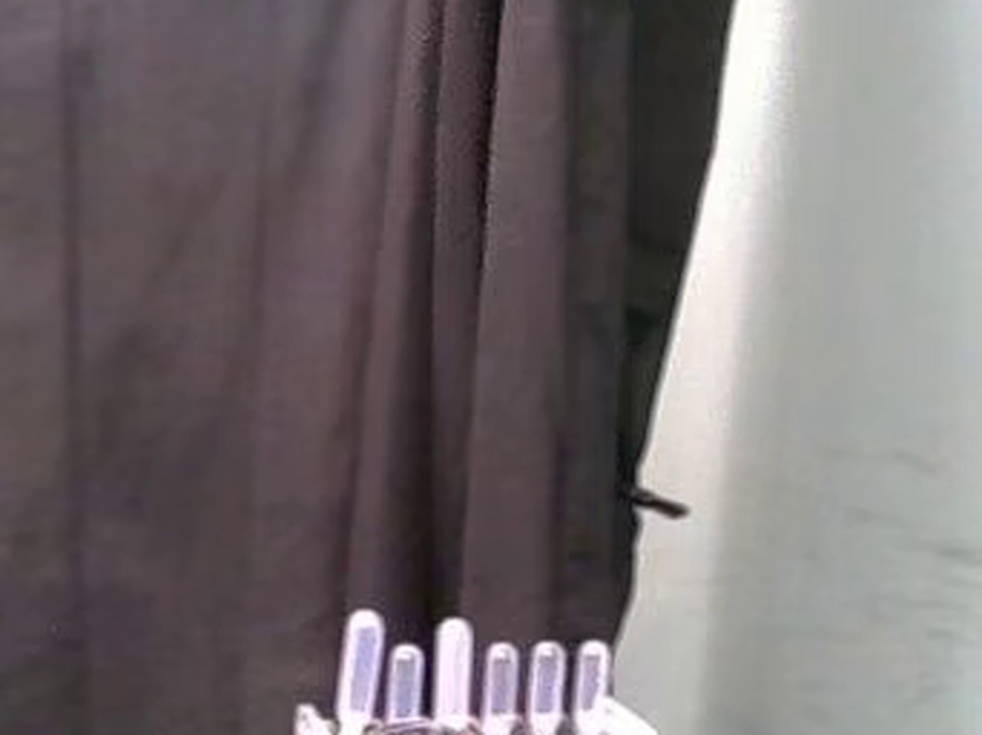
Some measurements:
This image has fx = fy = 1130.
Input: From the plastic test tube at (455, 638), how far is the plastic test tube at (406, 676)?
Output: 1.1 in.
